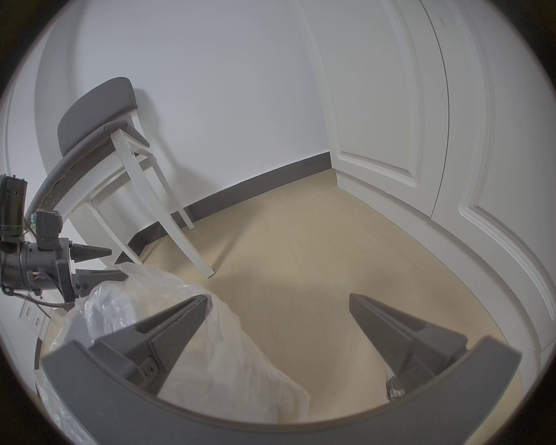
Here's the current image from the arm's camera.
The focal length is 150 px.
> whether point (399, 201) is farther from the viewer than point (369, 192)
No
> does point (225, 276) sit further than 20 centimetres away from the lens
Yes
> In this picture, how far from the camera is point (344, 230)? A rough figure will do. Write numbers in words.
Forty centimetres
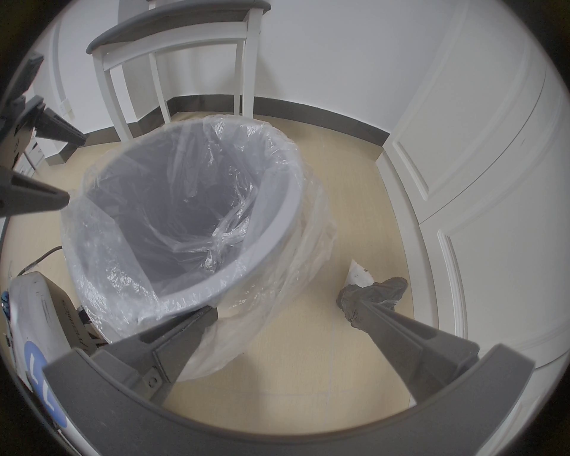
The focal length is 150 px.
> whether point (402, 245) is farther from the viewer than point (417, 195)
Yes
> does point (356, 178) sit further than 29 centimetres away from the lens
Yes
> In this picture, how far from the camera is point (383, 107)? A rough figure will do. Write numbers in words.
Fifty-five centimetres
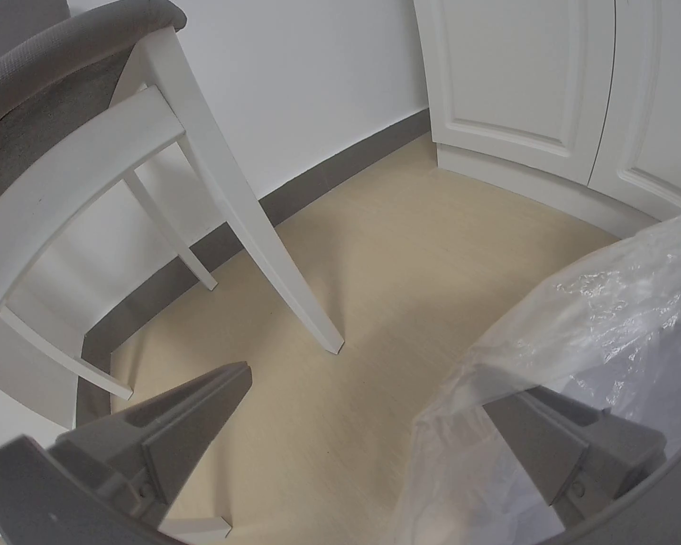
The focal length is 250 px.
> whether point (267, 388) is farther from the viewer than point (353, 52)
No
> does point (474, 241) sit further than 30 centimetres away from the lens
Yes
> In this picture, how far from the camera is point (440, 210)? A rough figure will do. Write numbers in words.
Fifty-two centimetres
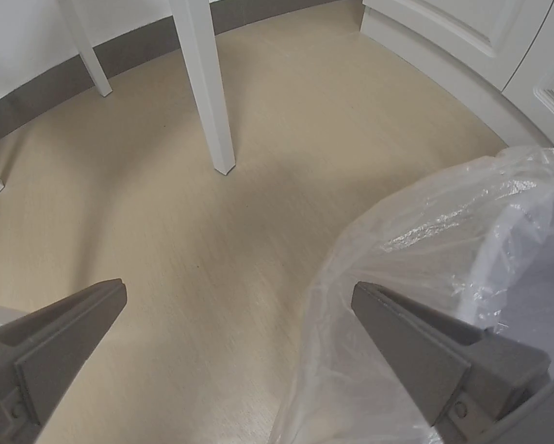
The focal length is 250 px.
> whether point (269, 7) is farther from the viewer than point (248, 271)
Yes
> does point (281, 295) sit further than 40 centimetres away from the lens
No
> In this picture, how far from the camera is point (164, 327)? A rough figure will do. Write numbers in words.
Thirty centimetres
